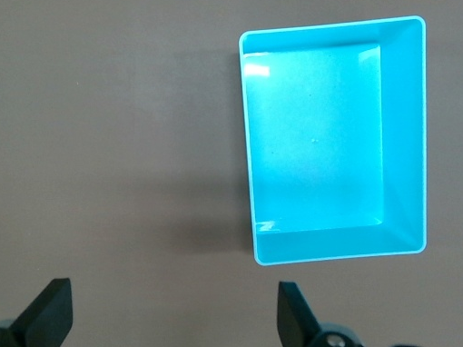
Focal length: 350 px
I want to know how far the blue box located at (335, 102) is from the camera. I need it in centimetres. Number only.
56.0
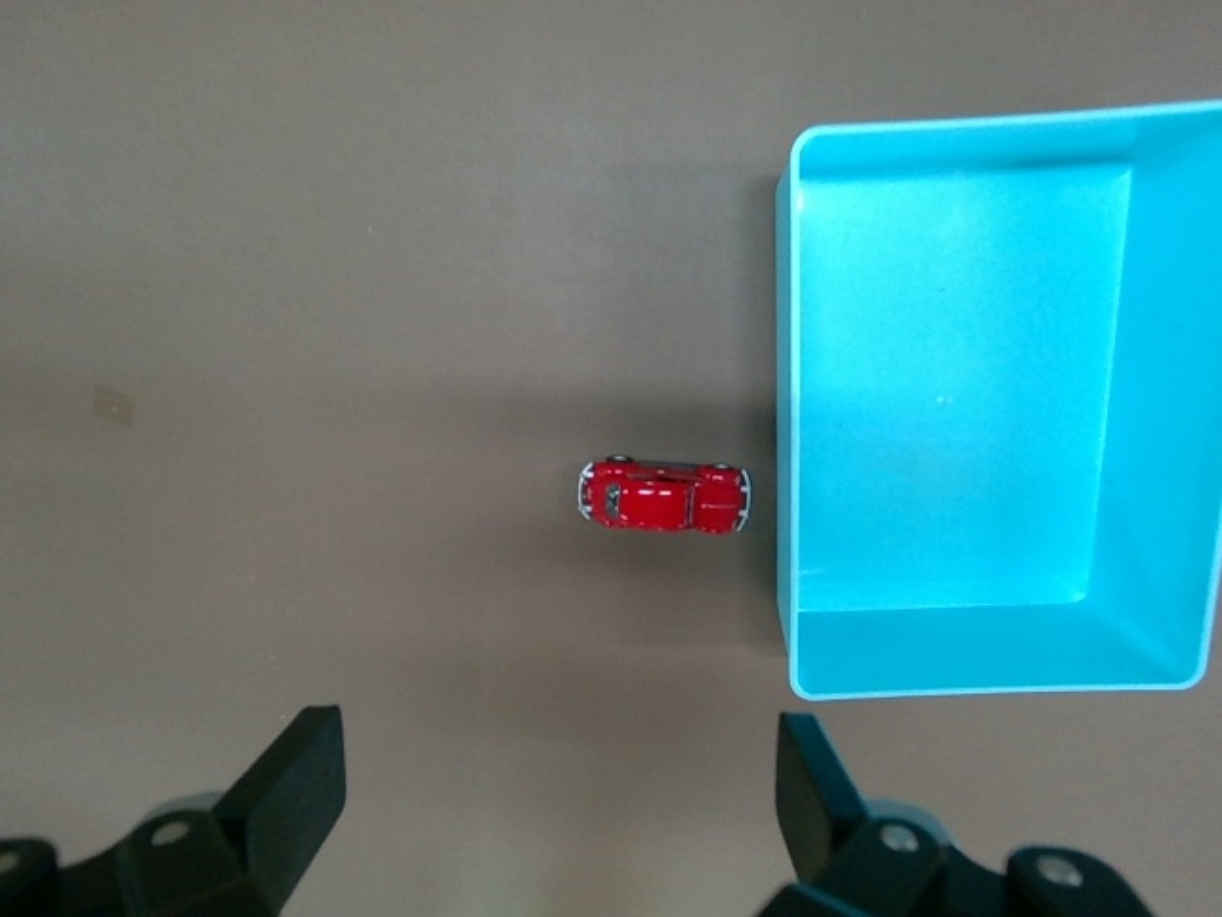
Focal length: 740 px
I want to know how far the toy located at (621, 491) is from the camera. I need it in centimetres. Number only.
48.0
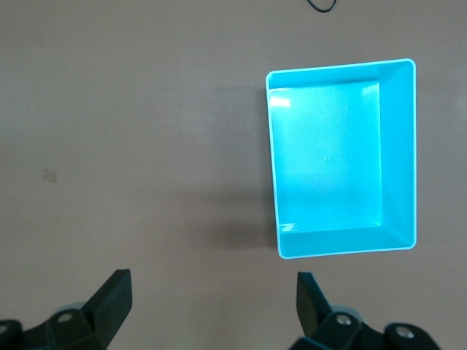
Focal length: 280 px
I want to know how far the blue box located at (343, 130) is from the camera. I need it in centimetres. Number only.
56.1
